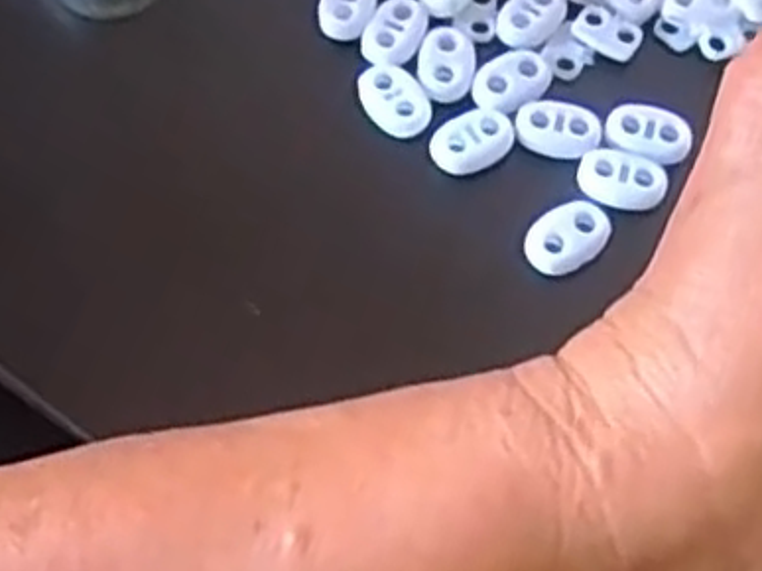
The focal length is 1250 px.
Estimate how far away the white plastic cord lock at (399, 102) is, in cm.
32.7
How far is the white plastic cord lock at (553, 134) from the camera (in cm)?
32.4
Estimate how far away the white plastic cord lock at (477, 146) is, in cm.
32.2
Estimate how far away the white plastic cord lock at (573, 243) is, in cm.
31.0
